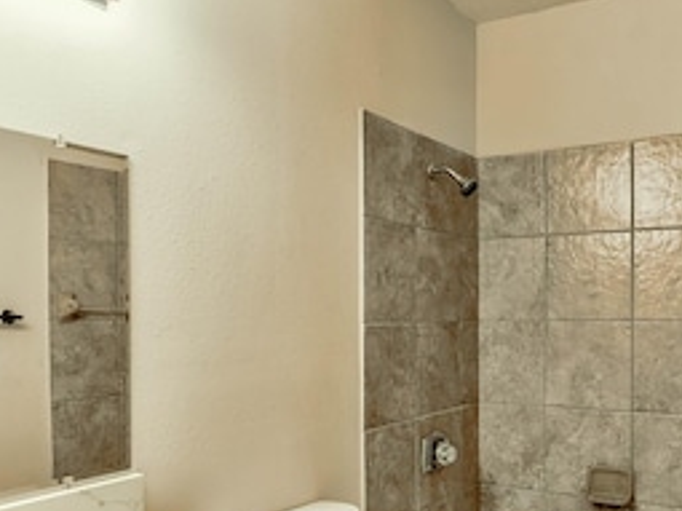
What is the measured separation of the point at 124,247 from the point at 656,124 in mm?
1757

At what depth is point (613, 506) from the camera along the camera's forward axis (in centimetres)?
219

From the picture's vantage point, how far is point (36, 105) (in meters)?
1.25

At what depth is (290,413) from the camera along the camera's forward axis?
171 centimetres

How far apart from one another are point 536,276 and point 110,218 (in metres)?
1.56

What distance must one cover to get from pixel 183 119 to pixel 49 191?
1.15 feet

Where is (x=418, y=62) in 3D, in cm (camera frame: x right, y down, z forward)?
(27, -62, 230)

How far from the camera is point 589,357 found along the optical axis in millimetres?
2280

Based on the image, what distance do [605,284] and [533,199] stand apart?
41 cm

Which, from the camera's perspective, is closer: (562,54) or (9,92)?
(9,92)

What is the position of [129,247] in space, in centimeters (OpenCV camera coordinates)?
(-40, -1, 137)

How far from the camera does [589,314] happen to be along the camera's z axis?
90.2 inches

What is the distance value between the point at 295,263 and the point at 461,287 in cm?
86

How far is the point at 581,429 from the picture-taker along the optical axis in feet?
7.46

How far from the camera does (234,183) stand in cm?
161

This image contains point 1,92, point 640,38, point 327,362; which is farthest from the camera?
point 640,38

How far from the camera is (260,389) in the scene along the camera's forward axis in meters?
1.64

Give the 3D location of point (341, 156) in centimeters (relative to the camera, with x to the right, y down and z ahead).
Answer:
(1, -27, 194)

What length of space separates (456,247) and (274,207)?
35.3 inches

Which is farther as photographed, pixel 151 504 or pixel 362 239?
pixel 362 239

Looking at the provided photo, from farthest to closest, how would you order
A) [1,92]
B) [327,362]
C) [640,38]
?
[640,38], [327,362], [1,92]

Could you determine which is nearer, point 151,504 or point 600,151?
point 151,504

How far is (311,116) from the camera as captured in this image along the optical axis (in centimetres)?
185
